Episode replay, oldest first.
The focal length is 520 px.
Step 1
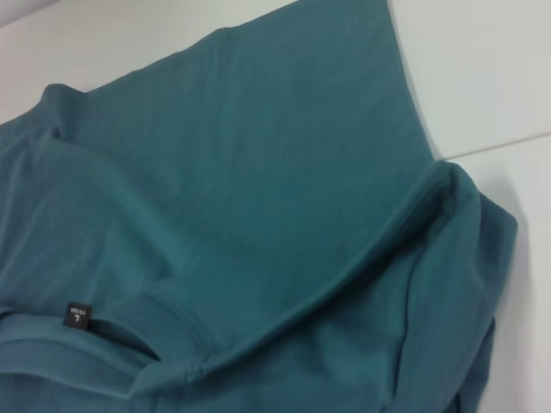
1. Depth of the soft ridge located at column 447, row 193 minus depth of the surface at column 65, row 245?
-13.0 cm
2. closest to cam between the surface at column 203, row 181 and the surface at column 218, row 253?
the surface at column 218, row 253
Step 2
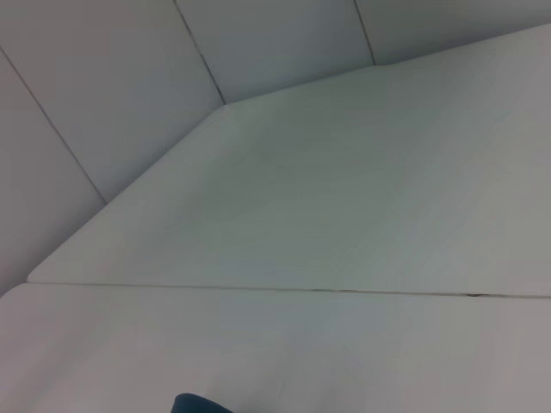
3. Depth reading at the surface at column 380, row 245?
49.4 cm
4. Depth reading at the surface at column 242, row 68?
111.7 cm
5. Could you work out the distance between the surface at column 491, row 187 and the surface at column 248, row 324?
26.2 cm
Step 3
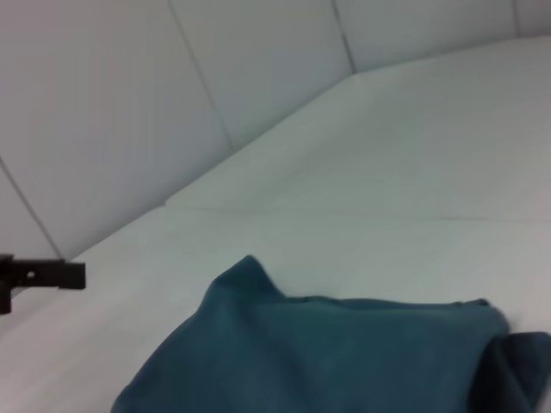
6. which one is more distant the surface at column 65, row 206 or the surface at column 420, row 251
the surface at column 65, row 206
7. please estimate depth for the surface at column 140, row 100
91.7 cm
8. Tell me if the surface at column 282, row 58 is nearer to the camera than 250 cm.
yes
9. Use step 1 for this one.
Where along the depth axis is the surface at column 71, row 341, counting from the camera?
33.4 cm
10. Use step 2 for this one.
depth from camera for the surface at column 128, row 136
101.9 cm
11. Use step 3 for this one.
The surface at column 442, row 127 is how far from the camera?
70.4 cm
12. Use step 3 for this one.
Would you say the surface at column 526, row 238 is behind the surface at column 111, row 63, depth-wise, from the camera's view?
no
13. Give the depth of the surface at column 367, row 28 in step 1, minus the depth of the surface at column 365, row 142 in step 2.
-26.2 cm
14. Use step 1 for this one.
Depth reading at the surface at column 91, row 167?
47.4 cm
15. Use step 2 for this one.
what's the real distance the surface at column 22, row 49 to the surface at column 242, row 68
43.0 cm
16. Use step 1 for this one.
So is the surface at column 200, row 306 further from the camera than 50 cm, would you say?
no
